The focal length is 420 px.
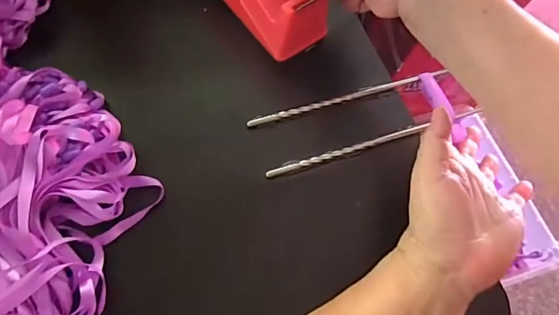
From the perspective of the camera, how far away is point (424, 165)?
12.71 inches

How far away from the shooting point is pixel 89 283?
0.987 ft

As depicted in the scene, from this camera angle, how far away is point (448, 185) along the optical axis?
0.315 metres

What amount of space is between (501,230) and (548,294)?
100.0 centimetres

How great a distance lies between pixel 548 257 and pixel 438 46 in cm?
57.6

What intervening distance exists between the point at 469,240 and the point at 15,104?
35.3cm

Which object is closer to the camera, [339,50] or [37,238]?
[37,238]

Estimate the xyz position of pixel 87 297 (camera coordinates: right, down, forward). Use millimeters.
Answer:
(-139, 100, 298)

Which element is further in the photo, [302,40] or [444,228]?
[302,40]

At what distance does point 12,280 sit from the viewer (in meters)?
0.292

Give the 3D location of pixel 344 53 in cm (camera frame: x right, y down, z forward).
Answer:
(6.4, -10.7, 43.9)

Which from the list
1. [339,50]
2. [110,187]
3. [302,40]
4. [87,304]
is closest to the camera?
[87,304]

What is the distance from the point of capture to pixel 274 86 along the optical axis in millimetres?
472

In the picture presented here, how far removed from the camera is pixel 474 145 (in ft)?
1.312

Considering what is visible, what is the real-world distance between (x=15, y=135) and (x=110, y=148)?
73 millimetres

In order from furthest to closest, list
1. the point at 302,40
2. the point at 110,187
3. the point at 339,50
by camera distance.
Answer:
the point at 339,50
the point at 302,40
the point at 110,187

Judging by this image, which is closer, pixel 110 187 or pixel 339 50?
pixel 110 187

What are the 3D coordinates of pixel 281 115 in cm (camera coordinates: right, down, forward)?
(0.0, -3.9, 38.3)

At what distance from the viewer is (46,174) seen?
31.5 cm

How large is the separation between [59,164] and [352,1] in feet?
0.948

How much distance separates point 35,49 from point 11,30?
0.379ft

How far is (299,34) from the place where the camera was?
1.243ft

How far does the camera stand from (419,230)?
0.310 meters
